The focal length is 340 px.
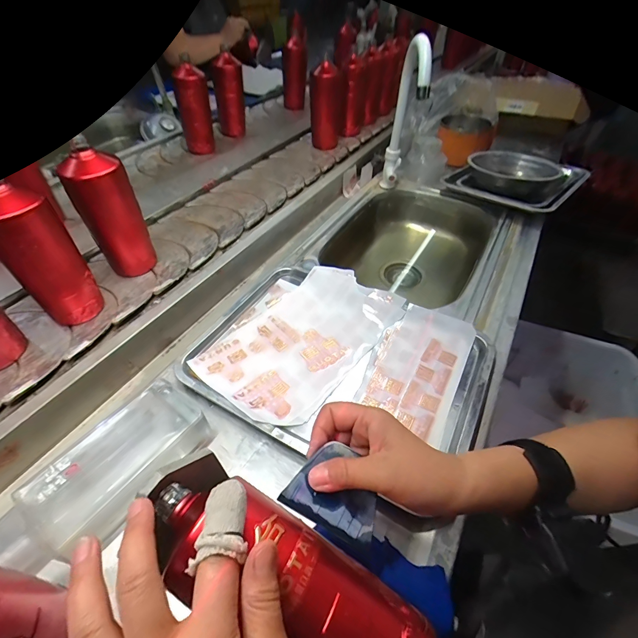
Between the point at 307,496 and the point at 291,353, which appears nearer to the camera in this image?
the point at 307,496

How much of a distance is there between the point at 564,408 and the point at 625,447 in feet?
4.052

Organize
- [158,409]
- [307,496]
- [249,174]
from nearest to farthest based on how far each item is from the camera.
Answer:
[307,496] → [158,409] → [249,174]

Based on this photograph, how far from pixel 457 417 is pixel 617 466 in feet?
0.530

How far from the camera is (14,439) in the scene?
0.401m

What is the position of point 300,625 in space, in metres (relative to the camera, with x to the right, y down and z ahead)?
(-0.012, 0.196, 0.219)

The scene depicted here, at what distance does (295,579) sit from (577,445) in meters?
0.265

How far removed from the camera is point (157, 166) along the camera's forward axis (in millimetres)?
897

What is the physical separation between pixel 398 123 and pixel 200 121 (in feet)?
1.708

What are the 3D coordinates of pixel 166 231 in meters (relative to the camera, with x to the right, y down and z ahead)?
(-0.308, -0.177, 0.689)

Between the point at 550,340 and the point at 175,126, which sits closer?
the point at 175,126

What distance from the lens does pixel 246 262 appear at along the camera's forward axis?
67.8 centimetres

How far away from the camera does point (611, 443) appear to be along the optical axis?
0.302m

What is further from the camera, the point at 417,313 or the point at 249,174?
the point at 249,174

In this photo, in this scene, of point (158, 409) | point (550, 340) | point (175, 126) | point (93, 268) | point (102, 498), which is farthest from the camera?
point (550, 340)

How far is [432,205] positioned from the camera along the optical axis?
888 mm

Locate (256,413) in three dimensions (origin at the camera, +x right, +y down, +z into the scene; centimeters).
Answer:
(-7.8, 11.7, 42.4)

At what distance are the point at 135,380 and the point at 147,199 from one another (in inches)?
17.79

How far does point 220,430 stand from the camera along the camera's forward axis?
429mm

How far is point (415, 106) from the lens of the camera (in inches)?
36.74

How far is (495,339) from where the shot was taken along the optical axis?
51.1cm

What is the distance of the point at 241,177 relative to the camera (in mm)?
863

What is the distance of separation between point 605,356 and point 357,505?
128.0cm
